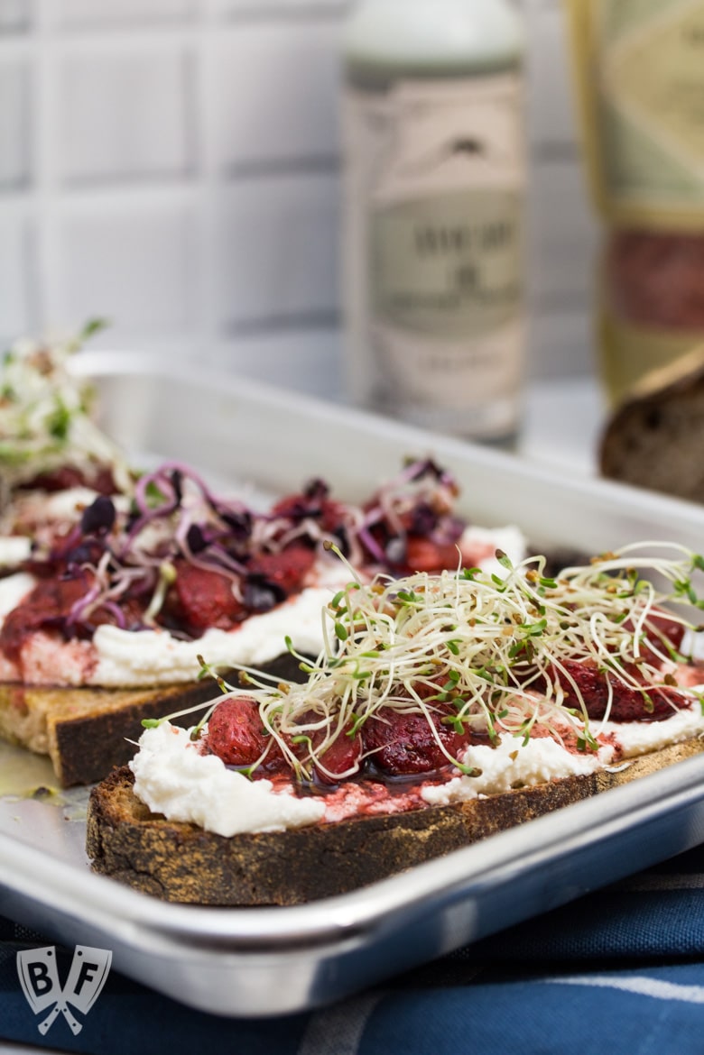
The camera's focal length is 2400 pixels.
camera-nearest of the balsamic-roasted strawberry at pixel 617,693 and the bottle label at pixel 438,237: the balsamic-roasted strawberry
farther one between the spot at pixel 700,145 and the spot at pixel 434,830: the spot at pixel 700,145
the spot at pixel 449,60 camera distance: 728 mm
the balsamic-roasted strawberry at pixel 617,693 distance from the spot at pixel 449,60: 277 mm
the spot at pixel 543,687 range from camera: 521 mm
